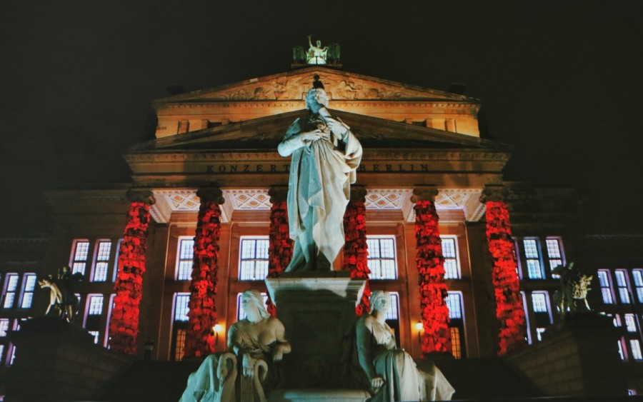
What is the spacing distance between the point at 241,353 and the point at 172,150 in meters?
28.0

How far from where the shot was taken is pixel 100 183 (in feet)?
122

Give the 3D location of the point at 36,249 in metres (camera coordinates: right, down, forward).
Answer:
(-20.32, 3.46, 38.78)

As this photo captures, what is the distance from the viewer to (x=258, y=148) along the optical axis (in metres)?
31.9

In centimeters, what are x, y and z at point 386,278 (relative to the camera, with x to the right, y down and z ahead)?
(430, 513, 3625)

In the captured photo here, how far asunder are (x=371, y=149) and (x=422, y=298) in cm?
904

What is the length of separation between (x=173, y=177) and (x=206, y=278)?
6.72 metres

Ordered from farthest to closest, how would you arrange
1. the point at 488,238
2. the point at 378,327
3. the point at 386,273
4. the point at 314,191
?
the point at 386,273 > the point at 488,238 > the point at 314,191 > the point at 378,327

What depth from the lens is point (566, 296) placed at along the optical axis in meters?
21.4

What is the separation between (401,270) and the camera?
36.3 metres

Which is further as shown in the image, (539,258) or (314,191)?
(539,258)

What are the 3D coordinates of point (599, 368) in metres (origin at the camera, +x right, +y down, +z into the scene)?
(9.23, 5.57, 18.08)

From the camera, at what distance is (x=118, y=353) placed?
2433cm

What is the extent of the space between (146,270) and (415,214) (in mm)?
17608

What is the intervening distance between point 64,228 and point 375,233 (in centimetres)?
2111

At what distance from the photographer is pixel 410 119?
36.7m

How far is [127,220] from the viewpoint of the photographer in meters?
30.7

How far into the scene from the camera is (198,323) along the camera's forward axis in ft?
91.8

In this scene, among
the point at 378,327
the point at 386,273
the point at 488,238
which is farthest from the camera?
the point at 386,273

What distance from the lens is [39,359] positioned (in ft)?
63.2

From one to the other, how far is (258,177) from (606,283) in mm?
24751

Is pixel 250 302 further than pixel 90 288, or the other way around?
pixel 90 288

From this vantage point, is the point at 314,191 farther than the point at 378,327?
Yes
